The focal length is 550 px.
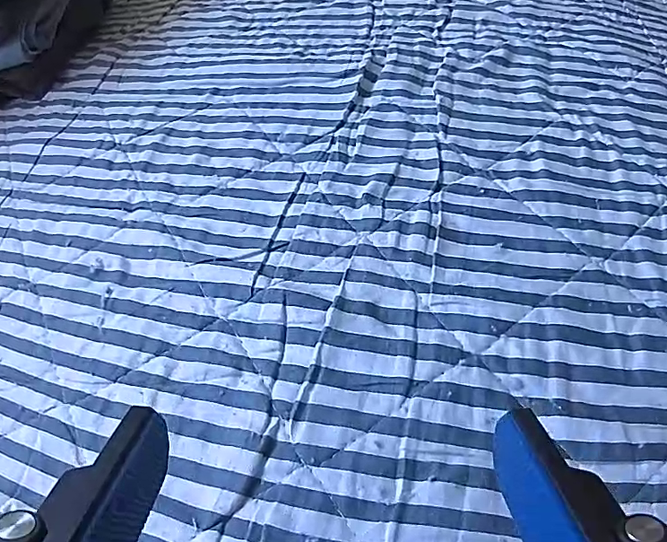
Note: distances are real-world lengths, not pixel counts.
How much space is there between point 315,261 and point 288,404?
9.4 cm

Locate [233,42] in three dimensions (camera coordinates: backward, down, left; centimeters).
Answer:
(-53.0, -23.5, 10.3)

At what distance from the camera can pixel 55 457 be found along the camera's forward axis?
0.842 feet

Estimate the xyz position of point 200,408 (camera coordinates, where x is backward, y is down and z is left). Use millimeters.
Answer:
(-270, 70, 68)

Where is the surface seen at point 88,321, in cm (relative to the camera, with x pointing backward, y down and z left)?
(-31.4, 3.1, 15.0)

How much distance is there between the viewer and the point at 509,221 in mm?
332

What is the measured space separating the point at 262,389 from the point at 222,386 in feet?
0.070

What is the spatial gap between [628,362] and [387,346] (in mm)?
130

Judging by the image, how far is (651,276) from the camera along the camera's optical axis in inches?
11.54

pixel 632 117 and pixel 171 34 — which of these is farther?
pixel 171 34

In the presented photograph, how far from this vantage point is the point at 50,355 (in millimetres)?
300

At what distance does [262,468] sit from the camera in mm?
245

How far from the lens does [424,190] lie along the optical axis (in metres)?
0.356

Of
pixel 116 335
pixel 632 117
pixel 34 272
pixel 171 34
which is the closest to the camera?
pixel 116 335

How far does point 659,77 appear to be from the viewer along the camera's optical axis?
42.6 centimetres

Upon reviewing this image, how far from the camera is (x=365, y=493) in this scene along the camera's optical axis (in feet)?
0.765

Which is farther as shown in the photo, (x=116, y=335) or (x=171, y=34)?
(x=171, y=34)

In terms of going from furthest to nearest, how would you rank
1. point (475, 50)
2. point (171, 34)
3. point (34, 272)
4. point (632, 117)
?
point (171, 34) → point (475, 50) → point (632, 117) → point (34, 272)

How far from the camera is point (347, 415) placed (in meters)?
0.260

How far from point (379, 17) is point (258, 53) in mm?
135

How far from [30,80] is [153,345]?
0.389m

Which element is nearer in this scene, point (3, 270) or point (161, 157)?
point (3, 270)

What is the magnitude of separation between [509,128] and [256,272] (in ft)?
0.725
